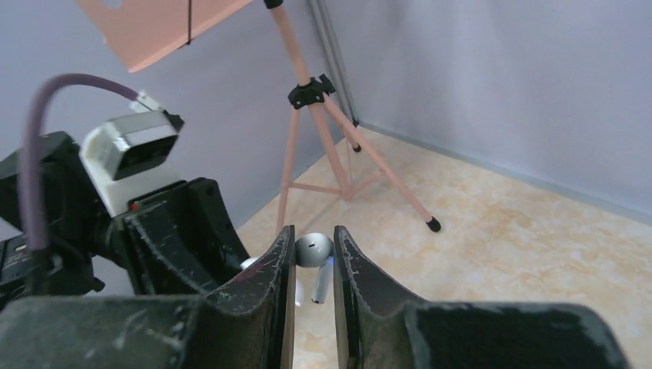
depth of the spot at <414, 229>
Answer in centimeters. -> 60.9 centimeters
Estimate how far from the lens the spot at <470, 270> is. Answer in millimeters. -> 524 millimeters
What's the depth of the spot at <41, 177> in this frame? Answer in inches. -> 9.4 inches
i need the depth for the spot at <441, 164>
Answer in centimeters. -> 70.5 centimeters
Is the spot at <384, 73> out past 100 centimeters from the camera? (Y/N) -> N
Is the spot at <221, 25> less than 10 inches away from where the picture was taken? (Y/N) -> N
